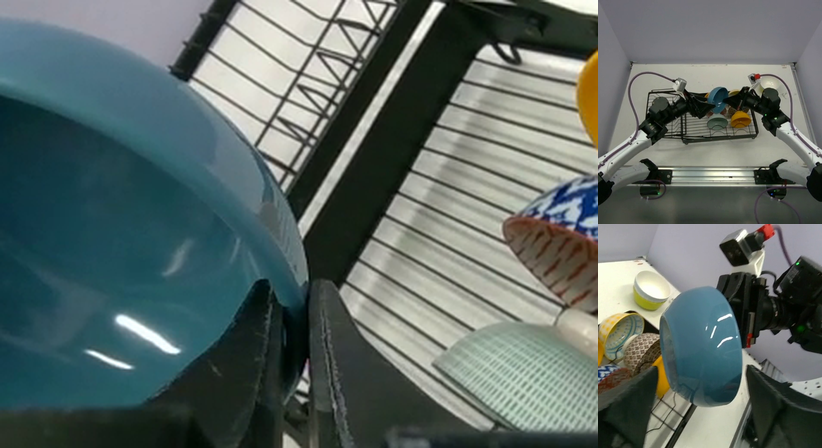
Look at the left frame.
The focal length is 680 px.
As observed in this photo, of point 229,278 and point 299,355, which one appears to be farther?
point 229,278

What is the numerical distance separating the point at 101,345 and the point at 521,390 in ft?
0.52

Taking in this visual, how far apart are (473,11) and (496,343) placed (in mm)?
239

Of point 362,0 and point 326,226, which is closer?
point 326,226

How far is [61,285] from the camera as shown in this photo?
0.18 m

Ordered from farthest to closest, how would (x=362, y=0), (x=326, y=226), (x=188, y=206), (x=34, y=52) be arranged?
(x=362, y=0)
(x=326, y=226)
(x=188, y=206)
(x=34, y=52)

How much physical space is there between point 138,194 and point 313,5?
1.758ft

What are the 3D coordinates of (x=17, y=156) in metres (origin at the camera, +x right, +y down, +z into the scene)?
(-0.068, -0.016, 0.163)

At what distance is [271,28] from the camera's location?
69.5cm

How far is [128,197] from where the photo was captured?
0.17m

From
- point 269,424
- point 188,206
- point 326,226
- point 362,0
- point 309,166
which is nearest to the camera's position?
point 269,424

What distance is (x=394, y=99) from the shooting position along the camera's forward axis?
1.432 ft

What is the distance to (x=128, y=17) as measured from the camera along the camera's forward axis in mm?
733

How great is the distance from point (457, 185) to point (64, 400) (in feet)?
1.11

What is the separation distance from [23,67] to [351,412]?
0.07 meters

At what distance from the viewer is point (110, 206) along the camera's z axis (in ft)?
0.56

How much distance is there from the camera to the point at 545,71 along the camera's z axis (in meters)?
0.44

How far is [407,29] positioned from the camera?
1.237ft

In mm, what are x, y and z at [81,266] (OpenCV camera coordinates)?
(-57, 11, 178)

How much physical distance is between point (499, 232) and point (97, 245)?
301mm

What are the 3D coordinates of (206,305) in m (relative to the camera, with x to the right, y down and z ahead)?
(-0.024, 0.021, 0.173)

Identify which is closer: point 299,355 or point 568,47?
point 299,355

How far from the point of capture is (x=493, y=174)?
432 mm
